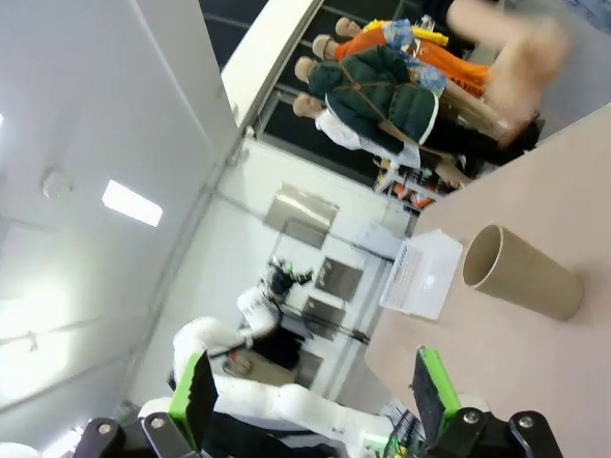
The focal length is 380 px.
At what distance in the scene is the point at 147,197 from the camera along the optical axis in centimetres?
278.7

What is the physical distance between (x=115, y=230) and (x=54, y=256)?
0.647 metres

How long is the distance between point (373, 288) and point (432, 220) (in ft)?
10.776

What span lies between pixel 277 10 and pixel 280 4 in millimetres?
121

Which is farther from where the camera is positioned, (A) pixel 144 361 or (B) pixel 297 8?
(B) pixel 297 8

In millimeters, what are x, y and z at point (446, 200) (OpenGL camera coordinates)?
(430, 90, -1089)

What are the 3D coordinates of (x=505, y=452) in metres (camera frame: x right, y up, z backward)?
(0.054, -0.059, -0.077)

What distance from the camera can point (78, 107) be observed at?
63.72 inches

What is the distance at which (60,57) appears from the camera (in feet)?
4.391

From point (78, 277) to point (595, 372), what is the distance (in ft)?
8.700

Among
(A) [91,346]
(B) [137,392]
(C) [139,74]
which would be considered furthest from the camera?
(B) [137,392]

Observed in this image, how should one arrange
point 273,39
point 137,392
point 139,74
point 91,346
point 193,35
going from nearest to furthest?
point 139,74 < point 193,35 < point 91,346 < point 137,392 < point 273,39

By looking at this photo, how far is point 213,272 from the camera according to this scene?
13.509 ft

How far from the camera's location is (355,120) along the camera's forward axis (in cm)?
212.6

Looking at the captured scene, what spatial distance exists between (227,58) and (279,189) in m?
1.860

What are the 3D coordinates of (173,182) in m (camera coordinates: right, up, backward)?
(-1.142, 0.405, -3.105)

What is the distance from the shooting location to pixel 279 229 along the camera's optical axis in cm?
427.9

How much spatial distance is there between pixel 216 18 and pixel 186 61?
8.703ft

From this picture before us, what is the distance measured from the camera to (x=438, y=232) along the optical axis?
33.64 inches

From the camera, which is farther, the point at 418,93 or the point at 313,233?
the point at 313,233

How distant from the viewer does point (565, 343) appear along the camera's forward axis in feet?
1.267

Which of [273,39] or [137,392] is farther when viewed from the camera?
[273,39]

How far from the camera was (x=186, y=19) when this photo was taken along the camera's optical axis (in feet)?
7.110
